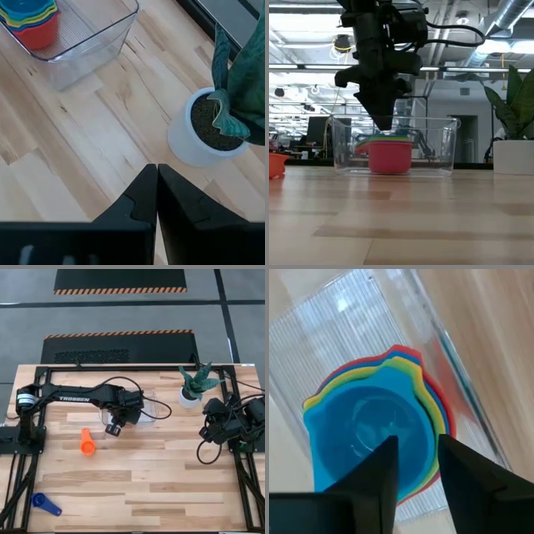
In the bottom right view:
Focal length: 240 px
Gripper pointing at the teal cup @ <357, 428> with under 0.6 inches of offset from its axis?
No
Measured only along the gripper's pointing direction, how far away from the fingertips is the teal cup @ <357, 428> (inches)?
0.7 inches forward.
